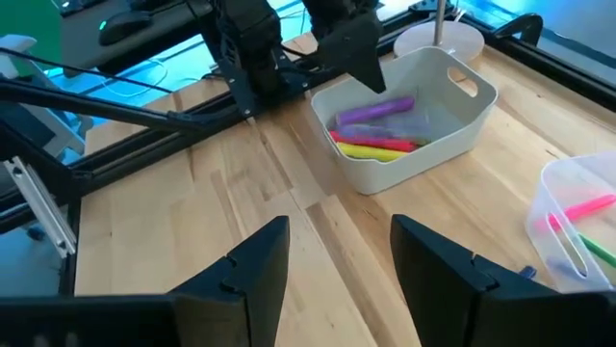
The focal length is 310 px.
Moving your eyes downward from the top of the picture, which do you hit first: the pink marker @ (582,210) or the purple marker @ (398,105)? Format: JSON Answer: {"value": "the purple marker"}
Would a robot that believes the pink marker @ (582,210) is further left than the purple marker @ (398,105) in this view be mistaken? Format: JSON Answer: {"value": "yes"}
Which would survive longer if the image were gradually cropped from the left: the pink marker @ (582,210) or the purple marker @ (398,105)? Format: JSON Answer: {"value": "the pink marker"}
